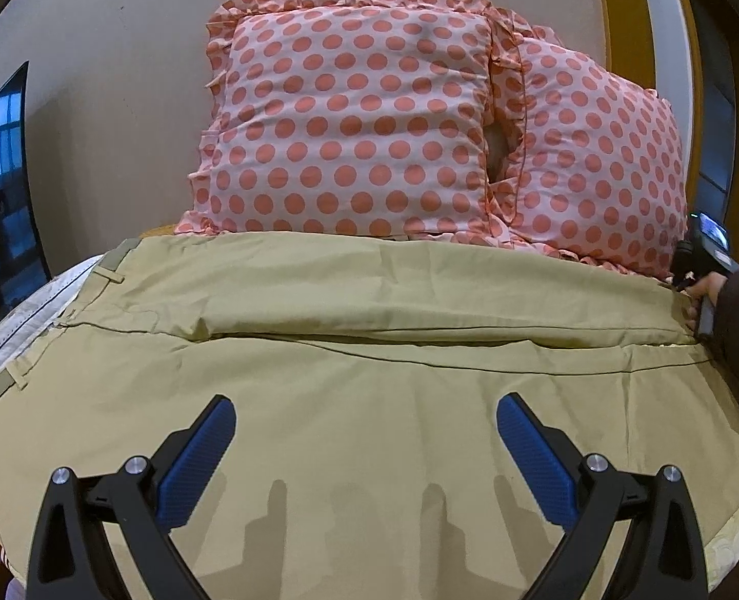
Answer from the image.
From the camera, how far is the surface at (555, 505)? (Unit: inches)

The surface at (555, 505) sits about 2.3 in away.

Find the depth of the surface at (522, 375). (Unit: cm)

Close to 20.0 cm.

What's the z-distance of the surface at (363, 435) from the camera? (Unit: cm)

Around 16.4 cm.

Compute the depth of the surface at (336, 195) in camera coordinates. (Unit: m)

Estimated at 0.400 m.

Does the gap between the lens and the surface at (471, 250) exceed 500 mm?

no

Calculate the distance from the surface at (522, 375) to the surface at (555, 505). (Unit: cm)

15.3 cm or so.

